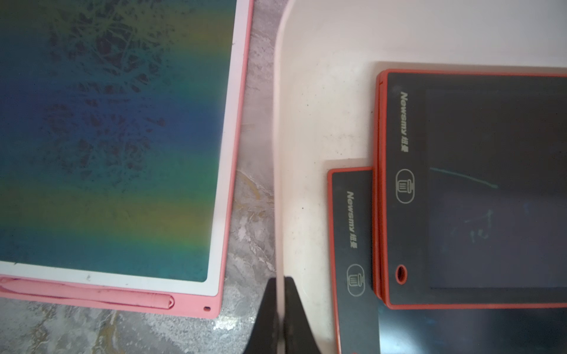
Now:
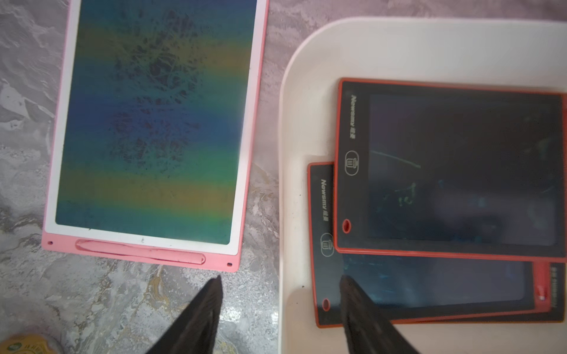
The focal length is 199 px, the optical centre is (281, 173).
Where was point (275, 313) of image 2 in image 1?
out of view
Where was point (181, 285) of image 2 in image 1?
[143, 335]
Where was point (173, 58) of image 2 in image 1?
[129, 30]
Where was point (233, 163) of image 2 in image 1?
[211, 172]
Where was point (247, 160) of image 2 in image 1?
[230, 168]
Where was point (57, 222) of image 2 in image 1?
out of view
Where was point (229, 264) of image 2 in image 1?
[207, 308]
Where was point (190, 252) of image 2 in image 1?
[154, 292]
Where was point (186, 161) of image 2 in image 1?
[147, 169]
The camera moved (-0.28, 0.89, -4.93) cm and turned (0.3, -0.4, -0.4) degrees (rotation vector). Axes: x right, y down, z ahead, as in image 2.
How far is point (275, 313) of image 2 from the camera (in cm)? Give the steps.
In image 1: out of view, so can't triangulate
Depth ≈ 19.7 cm
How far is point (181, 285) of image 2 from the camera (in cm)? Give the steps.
In image 1: (143, 335)
Lens distortion: small, but non-square pixels can throw off triangulation
Depth ≈ 19.5 cm
